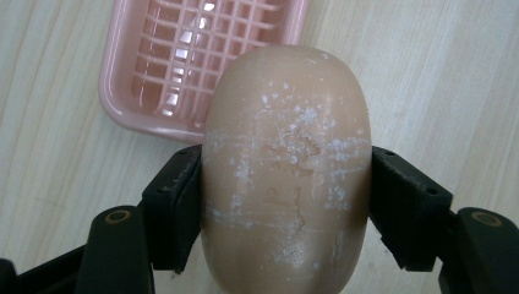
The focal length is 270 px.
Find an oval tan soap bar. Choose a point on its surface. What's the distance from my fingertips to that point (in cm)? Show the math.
Where the fingertips would meet: pixel (282, 164), depth ~ 11.4 cm
Oval tan soap bar: pixel (287, 147), depth ~ 7.2 cm
Forward = object depth - fingertip depth = 7.2 - 11.4 = -4.2 cm
Right of the fingertips ~ -0.2 cm
Down from the fingertips ~ -0.7 cm
Straight-line distance = sqrt(forward**2 + right**2 + down**2) = sqrt((-4.2)**2 + (-0.2)**2 + (-0.7)**2) = 4.3 cm
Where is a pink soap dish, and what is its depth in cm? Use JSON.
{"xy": [178, 39], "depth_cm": 14.4}
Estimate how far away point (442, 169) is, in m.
0.152
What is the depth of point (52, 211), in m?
0.153
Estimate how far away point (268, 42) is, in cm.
14.5
